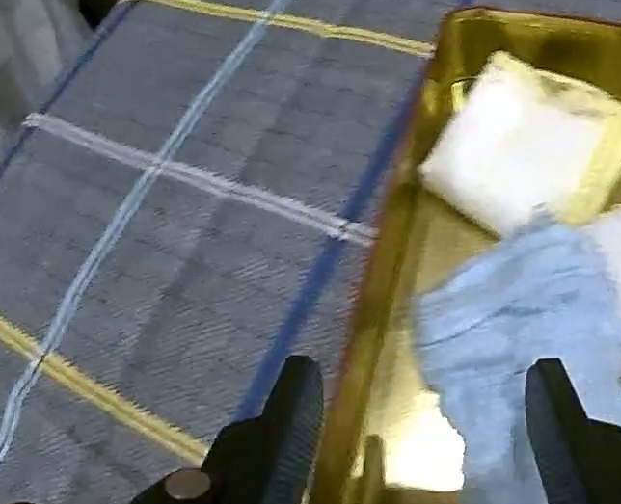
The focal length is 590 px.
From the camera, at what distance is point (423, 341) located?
7.75 inches

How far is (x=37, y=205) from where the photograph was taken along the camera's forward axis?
295 mm

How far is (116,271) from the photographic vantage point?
264mm

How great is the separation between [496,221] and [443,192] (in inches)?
0.98

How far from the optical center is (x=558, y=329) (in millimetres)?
170

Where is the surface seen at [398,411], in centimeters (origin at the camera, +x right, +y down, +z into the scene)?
(3.1, 5.8, 20.7)

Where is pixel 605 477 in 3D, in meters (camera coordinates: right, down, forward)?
(0.042, 0.034, 0.075)

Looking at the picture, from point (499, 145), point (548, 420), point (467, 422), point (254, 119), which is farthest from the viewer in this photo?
point (254, 119)

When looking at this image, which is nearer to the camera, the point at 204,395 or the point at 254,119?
the point at 204,395

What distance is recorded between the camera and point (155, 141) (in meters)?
0.296

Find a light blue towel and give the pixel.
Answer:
(519, 365)

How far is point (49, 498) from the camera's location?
0.725 feet

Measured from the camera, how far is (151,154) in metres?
0.292

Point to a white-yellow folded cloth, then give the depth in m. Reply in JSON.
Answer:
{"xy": [527, 144], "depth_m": 0.215}

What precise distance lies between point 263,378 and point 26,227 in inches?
6.26

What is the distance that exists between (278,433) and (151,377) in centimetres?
15.5

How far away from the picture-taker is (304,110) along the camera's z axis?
284mm

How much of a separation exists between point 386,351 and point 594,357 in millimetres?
80

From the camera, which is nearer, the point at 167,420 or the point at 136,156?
the point at 167,420
